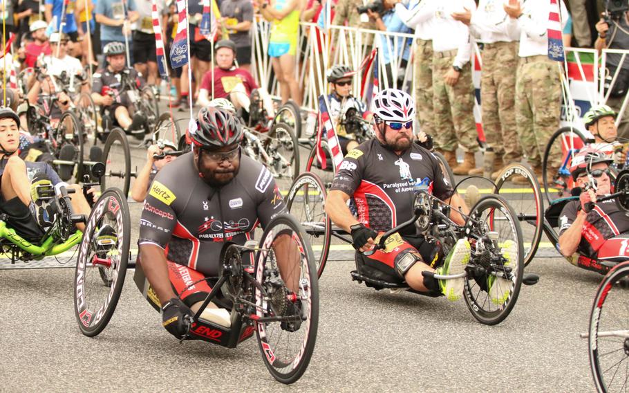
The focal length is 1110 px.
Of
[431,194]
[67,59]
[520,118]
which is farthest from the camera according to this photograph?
[67,59]

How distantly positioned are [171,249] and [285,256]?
3.46 feet

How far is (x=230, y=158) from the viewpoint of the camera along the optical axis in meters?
6.29

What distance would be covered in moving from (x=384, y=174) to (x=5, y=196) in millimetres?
2879

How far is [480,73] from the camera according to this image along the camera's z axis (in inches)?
525

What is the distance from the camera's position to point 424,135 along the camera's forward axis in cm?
864

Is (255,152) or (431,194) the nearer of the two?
(431,194)

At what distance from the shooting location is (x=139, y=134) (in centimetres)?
1582

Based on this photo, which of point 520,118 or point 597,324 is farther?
point 520,118

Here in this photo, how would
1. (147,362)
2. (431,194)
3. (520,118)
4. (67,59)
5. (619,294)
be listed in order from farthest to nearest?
(67,59)
(520,118)
(431,194)
(147,362)
(619,294)

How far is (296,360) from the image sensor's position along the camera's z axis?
572 centimetres

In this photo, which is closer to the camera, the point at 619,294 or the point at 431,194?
the point at 619,294

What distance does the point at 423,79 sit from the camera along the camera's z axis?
13.7 metres

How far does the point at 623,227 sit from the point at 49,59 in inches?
461

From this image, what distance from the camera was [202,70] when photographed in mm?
19359

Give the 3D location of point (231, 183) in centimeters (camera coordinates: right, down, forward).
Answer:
(-49, -8, 645)

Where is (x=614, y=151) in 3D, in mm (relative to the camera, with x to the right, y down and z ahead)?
(2637, -391, 9711)

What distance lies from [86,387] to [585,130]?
6414 millimetres

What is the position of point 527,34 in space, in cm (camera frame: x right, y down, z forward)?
(231, -175, 1196)

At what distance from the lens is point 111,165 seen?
11883 mm

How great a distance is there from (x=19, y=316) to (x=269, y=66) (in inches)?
475

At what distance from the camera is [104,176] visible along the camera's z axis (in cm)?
1007

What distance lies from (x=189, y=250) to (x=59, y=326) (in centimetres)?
113
